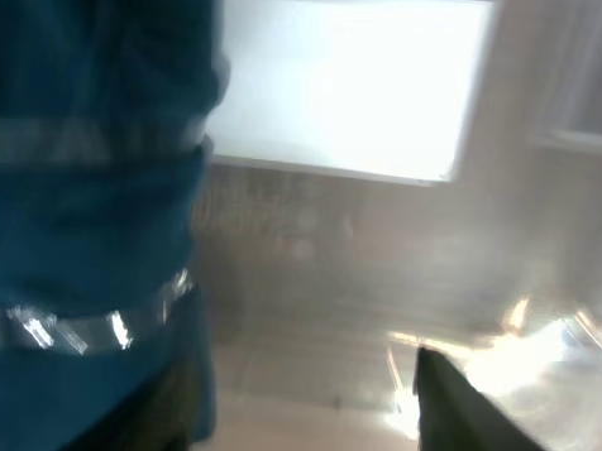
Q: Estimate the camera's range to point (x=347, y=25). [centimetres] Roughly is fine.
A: approximately 17 cm
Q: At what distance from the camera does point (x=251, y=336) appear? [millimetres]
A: approximately 220 mm
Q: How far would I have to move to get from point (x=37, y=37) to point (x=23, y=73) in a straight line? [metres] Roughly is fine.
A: approximately 0.01 m
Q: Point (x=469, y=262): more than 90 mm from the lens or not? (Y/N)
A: Y
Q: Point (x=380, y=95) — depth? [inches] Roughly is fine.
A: approximately 7 in
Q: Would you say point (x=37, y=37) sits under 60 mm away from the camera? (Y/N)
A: N
